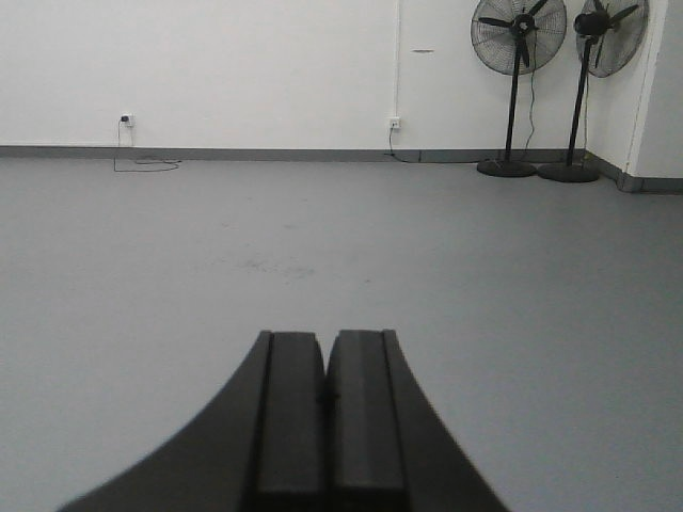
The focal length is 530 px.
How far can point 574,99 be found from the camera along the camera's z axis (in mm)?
3589

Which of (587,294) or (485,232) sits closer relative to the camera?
(587,294)

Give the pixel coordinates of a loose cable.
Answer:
[144, 165]

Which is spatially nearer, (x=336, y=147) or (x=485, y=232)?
(x=485, y=232)

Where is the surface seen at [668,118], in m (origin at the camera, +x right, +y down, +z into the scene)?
(1.892, -0.625, 2.944)

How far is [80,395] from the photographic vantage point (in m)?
1.482

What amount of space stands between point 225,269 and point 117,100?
88.22 inches

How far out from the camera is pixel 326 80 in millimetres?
3708

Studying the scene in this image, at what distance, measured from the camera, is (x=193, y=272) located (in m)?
2.220

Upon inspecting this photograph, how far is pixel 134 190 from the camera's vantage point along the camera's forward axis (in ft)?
10.740

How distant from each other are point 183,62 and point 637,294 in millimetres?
3133

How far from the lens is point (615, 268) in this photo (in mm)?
2206

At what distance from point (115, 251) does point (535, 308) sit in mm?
1799

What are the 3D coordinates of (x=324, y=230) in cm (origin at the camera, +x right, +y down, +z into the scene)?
(-1.7, -0.2, 264.8)

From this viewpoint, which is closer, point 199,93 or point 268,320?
point 268,320

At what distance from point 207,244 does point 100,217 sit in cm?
73.9

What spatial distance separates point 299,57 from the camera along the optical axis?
3.661 m

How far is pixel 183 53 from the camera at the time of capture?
12.143 feet
